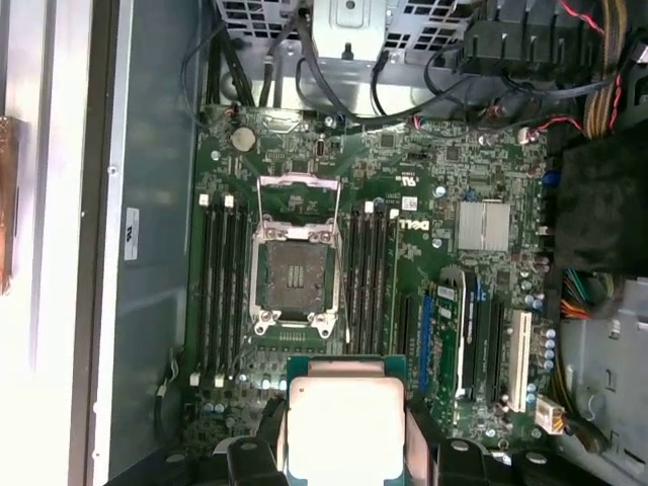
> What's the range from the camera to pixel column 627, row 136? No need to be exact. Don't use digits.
Twenty-six centimetres
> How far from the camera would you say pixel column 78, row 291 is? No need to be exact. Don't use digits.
Nineteen centimetres
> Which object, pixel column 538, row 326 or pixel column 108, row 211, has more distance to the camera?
Pixel column 538, row 326
